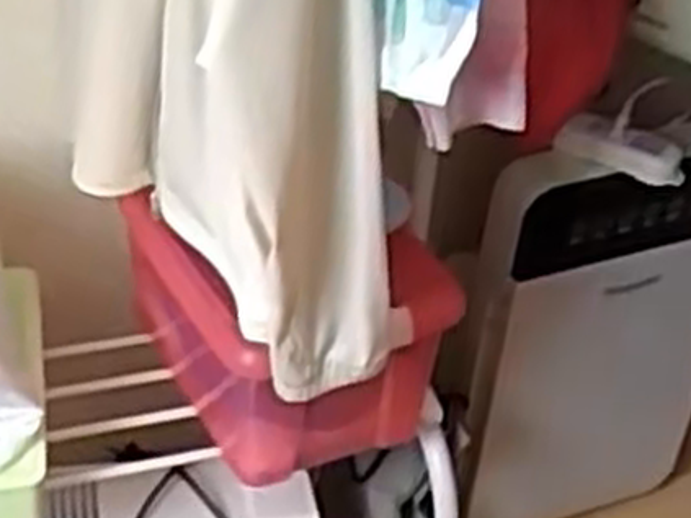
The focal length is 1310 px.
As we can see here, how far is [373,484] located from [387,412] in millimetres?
259

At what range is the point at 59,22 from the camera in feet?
3.941

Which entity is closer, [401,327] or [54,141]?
[401,327]

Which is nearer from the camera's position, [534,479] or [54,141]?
[54,141]

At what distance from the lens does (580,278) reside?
1.452m

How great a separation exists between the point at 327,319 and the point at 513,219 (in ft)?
1.482

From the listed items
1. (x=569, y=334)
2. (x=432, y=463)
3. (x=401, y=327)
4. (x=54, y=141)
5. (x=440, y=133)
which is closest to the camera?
(x=440, y=133)

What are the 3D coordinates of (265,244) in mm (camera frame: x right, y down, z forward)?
(-57, -10, 928)

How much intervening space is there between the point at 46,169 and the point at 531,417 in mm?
681

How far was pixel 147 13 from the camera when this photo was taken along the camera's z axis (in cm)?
112.4

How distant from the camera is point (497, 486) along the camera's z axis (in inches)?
64.13

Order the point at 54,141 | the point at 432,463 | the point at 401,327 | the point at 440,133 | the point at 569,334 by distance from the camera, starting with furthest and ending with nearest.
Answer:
the point at 569,334
the point at 432,463
the point at 54,141
the point at 401,327
the point at 440,133

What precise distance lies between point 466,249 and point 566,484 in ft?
1.190

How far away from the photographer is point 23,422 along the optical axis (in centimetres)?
111.8

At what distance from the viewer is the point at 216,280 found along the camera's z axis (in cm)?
107.4

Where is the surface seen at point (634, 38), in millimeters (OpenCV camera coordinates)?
(273, -209, 1258)

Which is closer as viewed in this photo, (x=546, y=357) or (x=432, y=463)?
(x=432, y=463)

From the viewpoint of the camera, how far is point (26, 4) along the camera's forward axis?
1.201 m

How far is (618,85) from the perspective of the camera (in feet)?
4.409

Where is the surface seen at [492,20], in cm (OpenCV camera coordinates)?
(9.6, -15.6, 86.7)

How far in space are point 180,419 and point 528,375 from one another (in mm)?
461

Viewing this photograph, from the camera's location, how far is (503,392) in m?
1.543

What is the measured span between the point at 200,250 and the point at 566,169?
47.1 cm
